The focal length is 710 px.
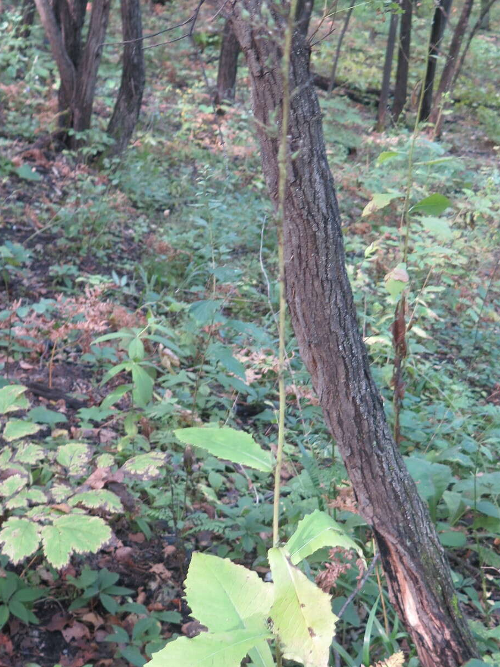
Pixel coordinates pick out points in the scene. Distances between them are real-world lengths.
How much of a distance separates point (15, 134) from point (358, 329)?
6797mm

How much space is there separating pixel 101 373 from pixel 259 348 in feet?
4.37

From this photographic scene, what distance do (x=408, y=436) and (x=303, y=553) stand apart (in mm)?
2430

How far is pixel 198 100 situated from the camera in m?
10.8

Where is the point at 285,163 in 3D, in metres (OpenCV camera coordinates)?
(0.05, -0.26, 1.07)

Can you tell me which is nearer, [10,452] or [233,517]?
[10,452]

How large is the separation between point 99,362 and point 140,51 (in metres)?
4.71

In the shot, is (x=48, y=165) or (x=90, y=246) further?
(x=48, y=165)

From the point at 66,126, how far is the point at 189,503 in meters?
6.18

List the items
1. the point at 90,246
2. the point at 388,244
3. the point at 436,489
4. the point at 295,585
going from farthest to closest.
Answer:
the point at 90,246 > the point at 388,244 > the point at 436,489 > the point at 295,585

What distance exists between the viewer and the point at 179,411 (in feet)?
10.4

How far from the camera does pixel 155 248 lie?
19.3 ft

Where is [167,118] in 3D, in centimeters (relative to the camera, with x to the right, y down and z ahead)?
(-116, -302, 1003)

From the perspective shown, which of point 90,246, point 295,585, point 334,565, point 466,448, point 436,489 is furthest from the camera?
point 90,246

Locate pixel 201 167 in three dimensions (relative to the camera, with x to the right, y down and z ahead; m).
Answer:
(-0.51, -1.75, 7.51)

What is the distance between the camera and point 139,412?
3.45 m

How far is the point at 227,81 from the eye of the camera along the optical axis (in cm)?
1092

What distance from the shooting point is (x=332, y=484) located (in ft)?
9.74

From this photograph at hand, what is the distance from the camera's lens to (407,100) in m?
14.1

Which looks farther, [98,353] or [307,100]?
[98,353]

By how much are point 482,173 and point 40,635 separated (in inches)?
326

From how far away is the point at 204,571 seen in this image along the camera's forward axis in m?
1.48

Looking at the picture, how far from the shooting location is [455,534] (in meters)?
3.10
